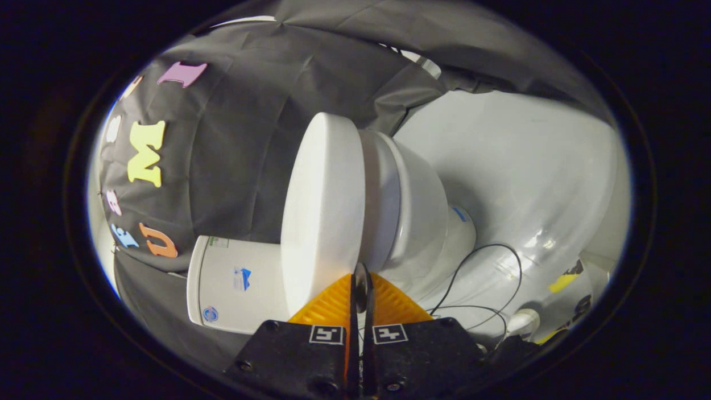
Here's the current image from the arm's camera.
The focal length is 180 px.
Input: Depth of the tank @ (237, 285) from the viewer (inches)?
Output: approx. 14.3 inches
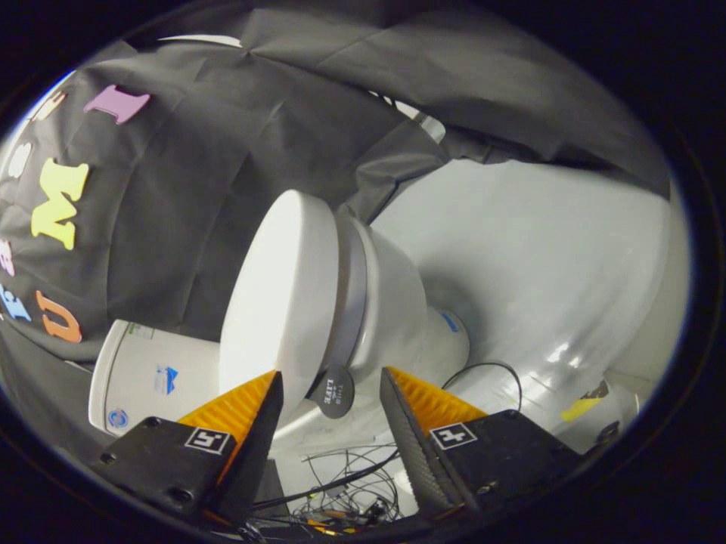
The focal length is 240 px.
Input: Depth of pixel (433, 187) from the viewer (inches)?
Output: approx. 32.5 inches
